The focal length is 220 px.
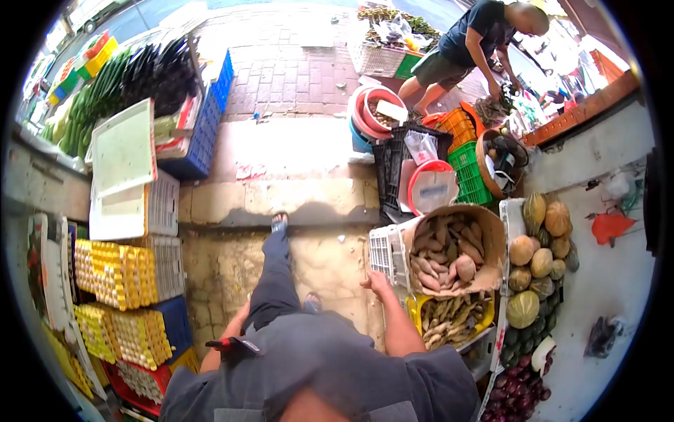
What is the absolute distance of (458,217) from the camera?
1.019 meters

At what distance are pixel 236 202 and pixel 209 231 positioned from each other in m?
0.274

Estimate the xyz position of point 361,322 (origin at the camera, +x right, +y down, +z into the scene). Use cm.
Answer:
(20.4, 82.2, 131.4)

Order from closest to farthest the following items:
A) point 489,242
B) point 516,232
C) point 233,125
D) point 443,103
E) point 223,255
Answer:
point 516,232
point 489,242
point 223,255
point 233,125
point 443,103

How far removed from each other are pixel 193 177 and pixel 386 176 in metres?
1.278

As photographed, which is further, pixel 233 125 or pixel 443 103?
pixel 443 103

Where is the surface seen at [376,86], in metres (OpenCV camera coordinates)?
(0.284, -0.748, 1.215)

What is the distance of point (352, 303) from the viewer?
4.342 ft

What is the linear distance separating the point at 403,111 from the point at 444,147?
35.8 centimetres

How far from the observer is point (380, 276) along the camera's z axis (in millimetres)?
676

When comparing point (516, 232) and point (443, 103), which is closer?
point (516, 232)

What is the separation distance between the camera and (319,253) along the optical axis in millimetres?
1366

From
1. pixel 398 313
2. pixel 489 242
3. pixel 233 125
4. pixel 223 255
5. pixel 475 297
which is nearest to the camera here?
pixel 398 313

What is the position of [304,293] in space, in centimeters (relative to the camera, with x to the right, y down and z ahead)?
(-17.9, 58.0, 129.8)

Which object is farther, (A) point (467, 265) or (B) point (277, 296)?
(A) point (467, 265)

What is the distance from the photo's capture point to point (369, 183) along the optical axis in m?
1.450

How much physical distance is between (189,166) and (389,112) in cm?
133.7

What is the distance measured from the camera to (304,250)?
136.0 cm

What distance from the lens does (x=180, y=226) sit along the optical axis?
3.949 feet

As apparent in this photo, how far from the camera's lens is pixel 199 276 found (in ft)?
3.956

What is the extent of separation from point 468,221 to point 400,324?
824 millimetres

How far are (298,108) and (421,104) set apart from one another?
106.1 centimetres

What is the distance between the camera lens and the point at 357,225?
142.6 cm
